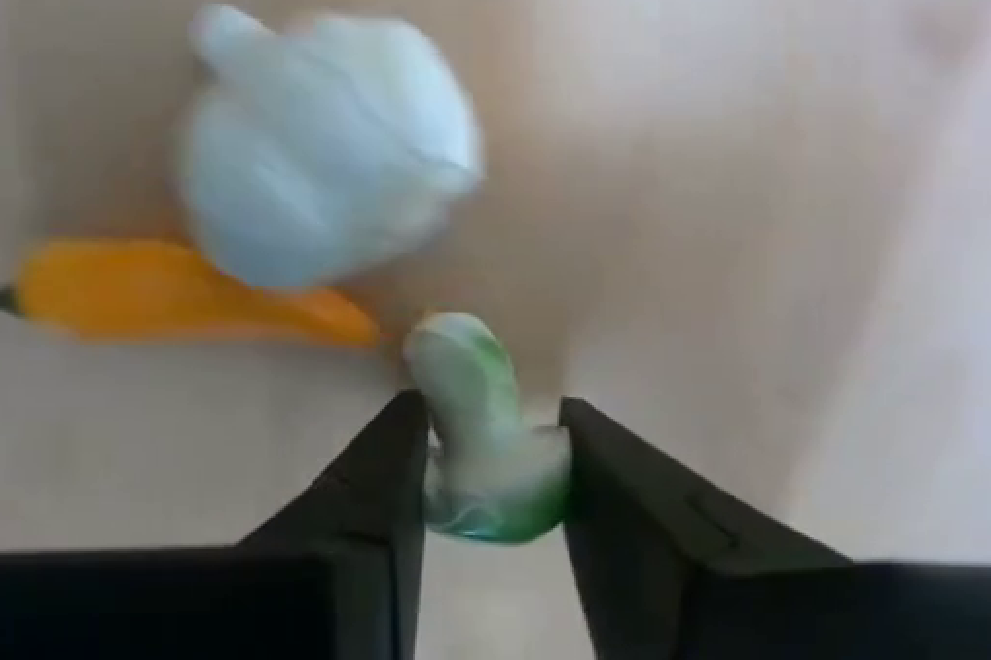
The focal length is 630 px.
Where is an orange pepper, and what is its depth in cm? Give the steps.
Position in the image: (168, 289)
Opposite edges: (154, 338), (158, 241)
Size in pixels = √((158 − 154)² + (338 − 241)²) = 97 px
Physical size ≈ 1.4 cm
Distance from the camera = focal length × physical size / size in pixels = 630 × 1.4 / 97 = 9.1 cm
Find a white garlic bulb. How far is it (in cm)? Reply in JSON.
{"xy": [330, 146], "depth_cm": 7.1}
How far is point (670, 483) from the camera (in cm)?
7.4
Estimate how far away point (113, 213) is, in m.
0.10
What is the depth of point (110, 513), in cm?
12.0
